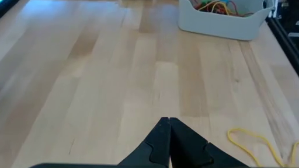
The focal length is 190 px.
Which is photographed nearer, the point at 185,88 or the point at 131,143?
the point at 131,143

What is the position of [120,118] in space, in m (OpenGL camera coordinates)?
(-0.047, -0.057, -0.304)

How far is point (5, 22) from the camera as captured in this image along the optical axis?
497 millimetres

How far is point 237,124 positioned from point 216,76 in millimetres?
106

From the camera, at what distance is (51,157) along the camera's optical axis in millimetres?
259

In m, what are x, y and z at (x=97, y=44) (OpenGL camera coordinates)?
(-0.120, 0.090, -0.435)

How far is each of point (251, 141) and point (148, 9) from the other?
16.89 inches

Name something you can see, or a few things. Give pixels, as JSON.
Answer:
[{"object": "yellow band", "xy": [266, 147]}]

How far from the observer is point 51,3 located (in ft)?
1.868

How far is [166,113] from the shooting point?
0.311m

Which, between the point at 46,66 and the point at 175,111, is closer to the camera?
the point at 175,111

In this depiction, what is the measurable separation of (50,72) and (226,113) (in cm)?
34.0

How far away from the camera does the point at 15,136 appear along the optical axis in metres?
0.279

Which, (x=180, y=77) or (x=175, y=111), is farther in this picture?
(x=180, y=77)

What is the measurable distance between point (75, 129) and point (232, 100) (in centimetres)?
26.6

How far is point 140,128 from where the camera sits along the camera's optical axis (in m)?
0.293

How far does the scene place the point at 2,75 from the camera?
36.7 cm

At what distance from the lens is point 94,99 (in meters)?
0.330
